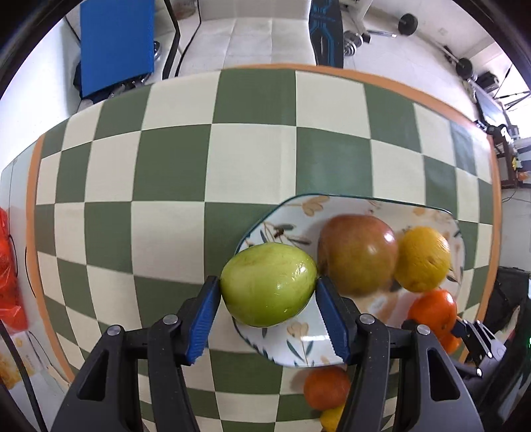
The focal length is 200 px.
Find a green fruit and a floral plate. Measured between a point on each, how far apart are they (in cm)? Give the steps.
Green fruit: pixel (268, 282), depth ~ 10.0 cm
Floral plate: pixel (299, 342), depth ~ 17.0 cm
Difference in the image plane ~ 8.9 cm
Depth difference = 17.0 - 10.0 = 7.0 cm
Distance = sqrt(difference in the image plane**2 + depth difference**2) = sqrt(8.9**2 + 7.0**2) = 11.3 cm
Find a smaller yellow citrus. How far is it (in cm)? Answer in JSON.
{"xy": [423, 264], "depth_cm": 12.5}
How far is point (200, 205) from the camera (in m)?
0.175
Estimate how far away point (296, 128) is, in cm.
17.5
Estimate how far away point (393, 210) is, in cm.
15.8
